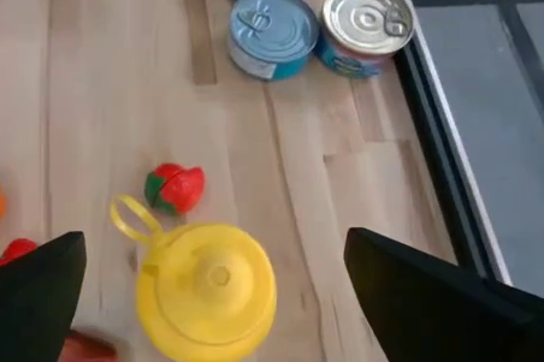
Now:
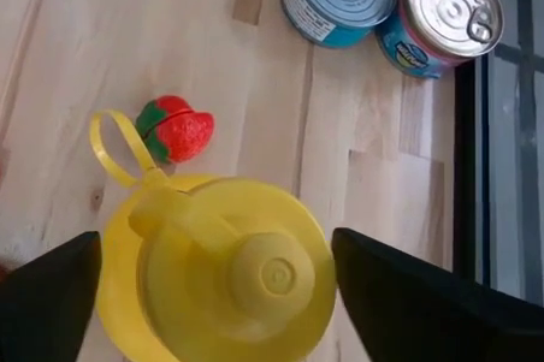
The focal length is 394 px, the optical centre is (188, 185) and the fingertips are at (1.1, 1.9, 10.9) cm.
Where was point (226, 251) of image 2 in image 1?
[192, 272]
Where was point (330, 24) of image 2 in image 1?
[272, 64]
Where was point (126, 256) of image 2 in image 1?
[149, 292]
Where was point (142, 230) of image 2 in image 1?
[151, 272]
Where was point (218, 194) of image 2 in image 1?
[185, 240]
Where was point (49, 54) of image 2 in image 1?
[66, 161]
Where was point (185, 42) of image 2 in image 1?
[164, 115]
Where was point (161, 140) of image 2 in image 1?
[166, 200]
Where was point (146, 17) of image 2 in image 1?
[128, 107]
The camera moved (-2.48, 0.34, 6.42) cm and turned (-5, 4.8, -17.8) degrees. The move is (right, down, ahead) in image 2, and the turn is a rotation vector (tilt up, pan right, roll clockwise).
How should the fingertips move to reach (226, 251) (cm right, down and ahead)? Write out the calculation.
In image 1: (192, 272)
Lens distortion: small
Corrected for the turn = (192, 272) rotated by (5, -4.8, 17.8) degrees = (138, 229)
Parallax in x = 138 − 226 = -88 px
Pixels from centre = 138 − 188 = -50 px
Depth = (focal length × move right − pixels from centre × move ahead) ÷ parallax = (394 × (-2.48) − (-50) × 6.42) ÷ (-88) = (-977.12 − (-321)) ÷ (-88) = -656.12 ÷ (-88) = 7.5 cm
Right of the camera = (x − centre x) × depth ÷ focal length = (226 − 188) × 7.5 ÷ 394 = 0.7 cm
Down from the camera = (y − centre y) × depth ÷ focal length = (251 − 185) × 7.5 ÷ 394 = 1.3 cm
From the fingertips = (right, down, depth) − fingertips = (0.7, 1.3, 7.5) − (1.1, 1.9, 10.9) = (-0.4, -0.6, -3.4) cm
Is that point where the fingertips would close? maybe
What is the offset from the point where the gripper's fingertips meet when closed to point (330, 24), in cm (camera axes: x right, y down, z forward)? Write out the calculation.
In image 1: (272, 64)
Lens distortion: small
Corrected for the turn = (272, 64) rotated by (5, -4.8, 17.8) degrees = (279, 56)
Parallax in x = 279 − 330 = -51 px
Pixels from centre = 279 − 188 = 91 px
Depth = (focal length × move right − pixels from centre × move ahead) ÷ parallax = (394 × (-2.48) − 91 × 6.42) ÷ (-51) = (-977.12 − 584.22) ÷ (-51) = -1561.34 ÷ (-51) = 30.6 cm
Right of the camera = (x − centre x) × depth ÷ focal length = (330 − 188) × 30.6 ÷ 394 = 11.0 cm
Down from the camera = (y − centre y) × depth ÷ focal length = (24 − 185) × 30.6 ÷ 394 = -12.5 cm
From the fingertips = (right, down, depth) − fingertips = (11.0, -12.5, 30.6) − (1.1, 1.9, 10.9) = (9.9, -14.4, 19.7) cm
Is that point where the fingertips would close? no
